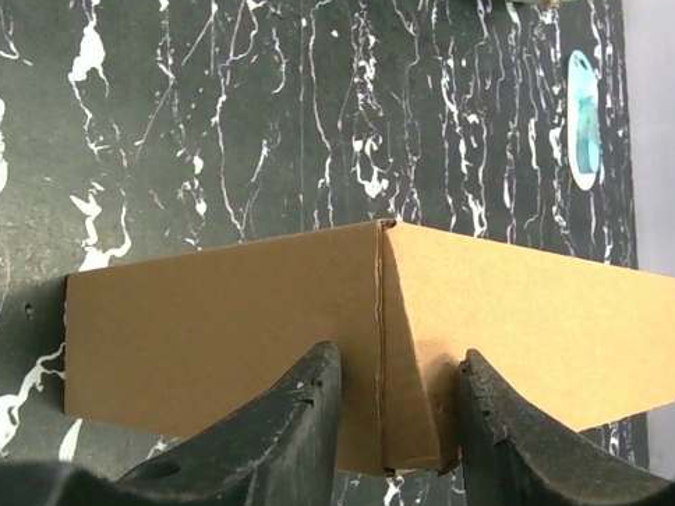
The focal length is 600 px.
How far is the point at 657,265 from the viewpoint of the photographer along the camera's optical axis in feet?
2.604

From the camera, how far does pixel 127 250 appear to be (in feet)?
0.957

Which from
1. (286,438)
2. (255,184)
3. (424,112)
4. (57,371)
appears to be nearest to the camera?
(286,438)

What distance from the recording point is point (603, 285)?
230 millimetres

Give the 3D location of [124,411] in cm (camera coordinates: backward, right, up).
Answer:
(-22.0, -7.5, -5.7)

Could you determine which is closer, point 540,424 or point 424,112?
point 540,424

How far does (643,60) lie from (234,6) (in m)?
0.708

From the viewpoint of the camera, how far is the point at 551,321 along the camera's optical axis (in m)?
0.188

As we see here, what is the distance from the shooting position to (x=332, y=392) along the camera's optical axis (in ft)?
0.418

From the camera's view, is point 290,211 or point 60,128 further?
point 290,211

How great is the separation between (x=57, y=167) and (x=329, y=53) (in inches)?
7.63

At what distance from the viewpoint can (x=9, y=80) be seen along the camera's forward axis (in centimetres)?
26.6

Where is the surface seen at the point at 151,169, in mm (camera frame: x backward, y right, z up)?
(-305, -89, 40)

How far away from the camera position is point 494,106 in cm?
54.4

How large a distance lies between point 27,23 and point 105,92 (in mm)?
39

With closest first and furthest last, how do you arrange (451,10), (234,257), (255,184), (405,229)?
1. (405,229)
2. (234,257)
3. (255,184)
4. (451,10)

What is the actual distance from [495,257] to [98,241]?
0.614 ft

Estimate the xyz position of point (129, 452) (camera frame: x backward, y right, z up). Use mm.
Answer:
(-281, -94, -91)

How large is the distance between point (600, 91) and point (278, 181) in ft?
1.803

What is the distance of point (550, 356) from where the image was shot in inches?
7.04

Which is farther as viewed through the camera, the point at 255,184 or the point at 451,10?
the point at 451,10

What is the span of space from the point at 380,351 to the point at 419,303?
0.58 inches

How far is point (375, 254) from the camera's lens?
0.144 meters
